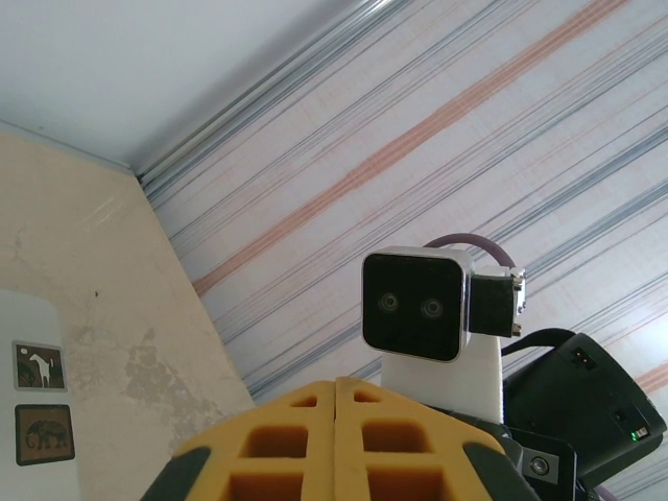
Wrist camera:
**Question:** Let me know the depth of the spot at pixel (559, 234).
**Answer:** In this image, the depth of the spot at pixel (559, 234) is roughly 655 millimeters.

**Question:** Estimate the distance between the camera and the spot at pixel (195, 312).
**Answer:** The spot at pixel (195, 312) has a depth from the camera of 674 millimeters.

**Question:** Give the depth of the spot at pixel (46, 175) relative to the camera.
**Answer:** The z-distance from the camera to the spot at pixel (46, 175) is 550 millimeters.

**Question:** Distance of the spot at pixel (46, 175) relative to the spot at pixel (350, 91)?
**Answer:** Measured point to point, the spot at pixel (350, 91) and the spot at pixel (46, 175) are 510 millimeters apart.

